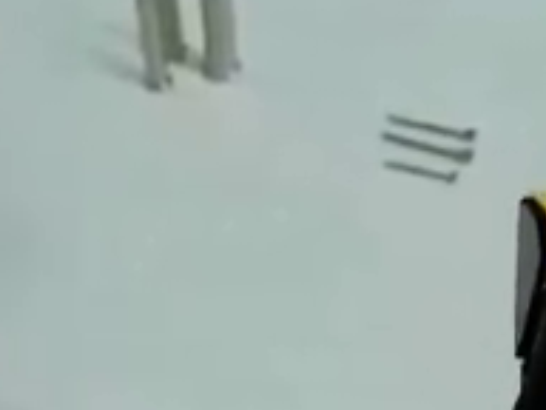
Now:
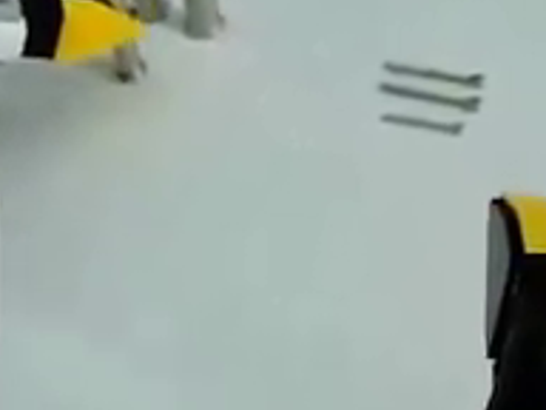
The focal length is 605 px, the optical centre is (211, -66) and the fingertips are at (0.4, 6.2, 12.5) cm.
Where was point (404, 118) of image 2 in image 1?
[403, 166]
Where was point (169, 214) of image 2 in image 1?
[184, 241]
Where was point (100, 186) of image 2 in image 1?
[117, 211]
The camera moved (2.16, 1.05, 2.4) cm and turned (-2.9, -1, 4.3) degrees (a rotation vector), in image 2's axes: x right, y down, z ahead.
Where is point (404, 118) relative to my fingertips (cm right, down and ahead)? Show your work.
Same point in image 1: (403, 166)
Lens distortion: too large to triangulate
Depth by eye ≈ 26.3 cm
Right of the camera ≈ 9.0 cm
Down from the camera ≈ 8.6 cm
From the fingertips = (right, down, depth) - fingertips = (9.0, 8.6, 26.3) - (0.4, 6.2, 12.5) = (8.6, 2.4, 13.8) cm
Between the fingers? no
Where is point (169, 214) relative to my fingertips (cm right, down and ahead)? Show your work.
Same point in image 1: (184, 241)
Lens distortion: too large to triangulate
Depth by eye ≈ 23.3 cm
Right of the camera ≈ -1.8 cm
Down from the camera ≈ 11.7 cm
From the fingertips = (right, down, depth) - fingertips = (-1.8, 11.7, 23.3) - (0.4, 6.2, 12.5) = (-2.2, 5.5, 10.8) cm
Between the fingers? no
